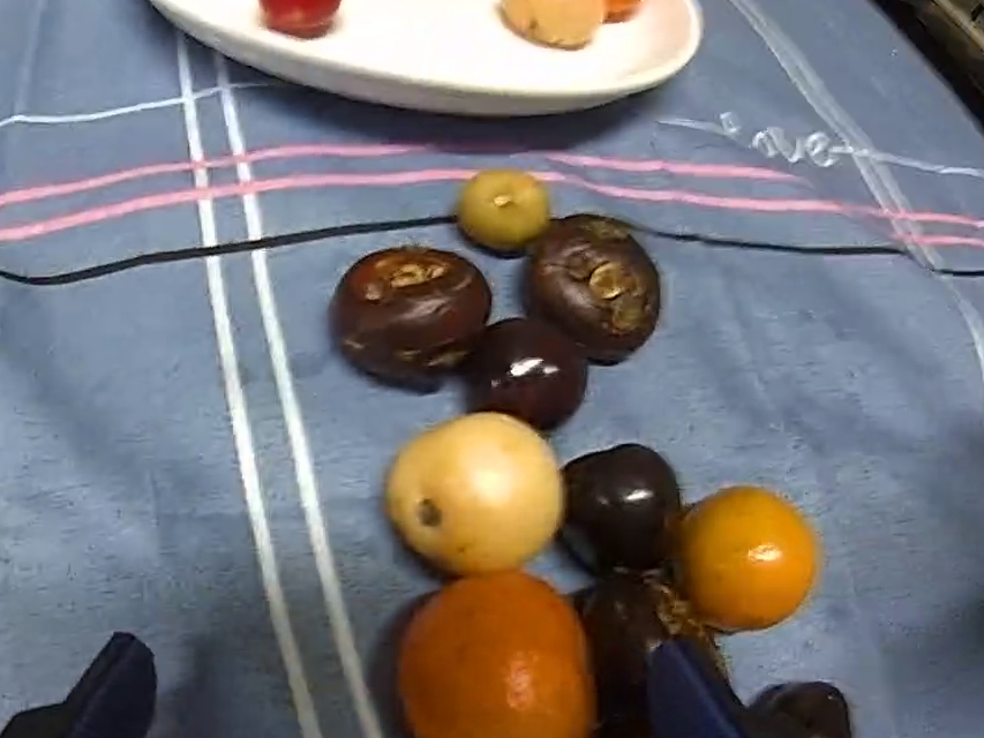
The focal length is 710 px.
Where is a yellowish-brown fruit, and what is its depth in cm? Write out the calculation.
Pixel: (472, 492)
Opposite edges: (395, 525), (558, 467)
Size in the image = √((558 − 395)² + (525 − 467)²) = 173 px
Real size ≈ 3.8 cm
Depth = focal length × real size / size in the image = 710 × 3.8 / 173 = 15.6 cm
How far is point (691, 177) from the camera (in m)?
0.247
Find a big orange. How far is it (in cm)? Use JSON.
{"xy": [498, 701], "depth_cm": 12.2}
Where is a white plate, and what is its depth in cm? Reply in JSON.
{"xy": [408, 40], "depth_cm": 24.5}
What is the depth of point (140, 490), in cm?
16.2
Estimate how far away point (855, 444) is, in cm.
20.8
